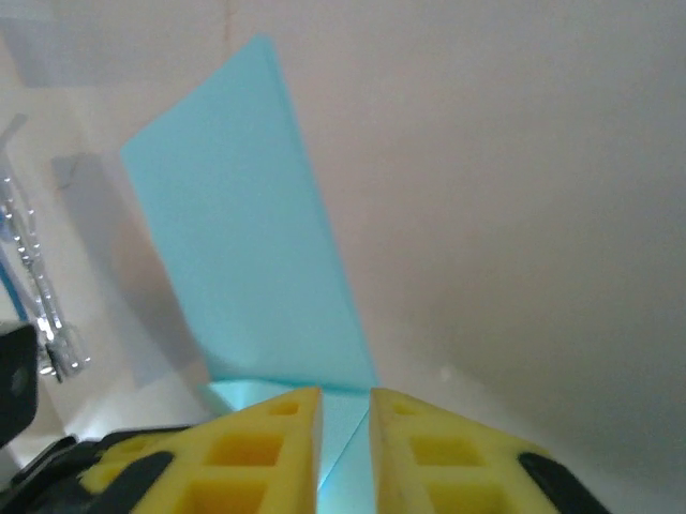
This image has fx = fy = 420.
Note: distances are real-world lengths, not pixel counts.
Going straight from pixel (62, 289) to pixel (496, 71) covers 36.6 centimeters.
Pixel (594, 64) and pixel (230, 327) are 13.9 centimeters apart.
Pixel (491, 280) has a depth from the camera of 8.3 centimeters.
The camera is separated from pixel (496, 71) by 7.0 centimeters.
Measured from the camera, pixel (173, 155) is 15.0 centimeters away.
